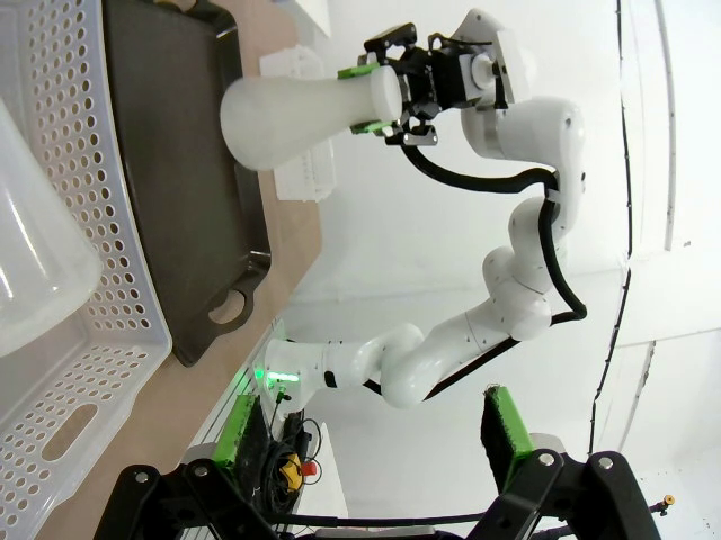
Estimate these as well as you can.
| the spot at column 633, row 433-the spot at column 634, row 61 closer to camera | the spot at column 634, row 61 |
| the spot at column 660, row 491 z-depth | 6 feet |
| camera range to the spot at column 152, row 125 | 1 foot |
| straight-line distance the spot at column 585, row 336 to the spot at column 634, row 61 | 4 feet |
| viewer distance to the spot at column 264, row 18 | 2 feet |
| Euclidean distance the spot at column 152, row 125 to the spot at column 633, row 433 | 8 feet |
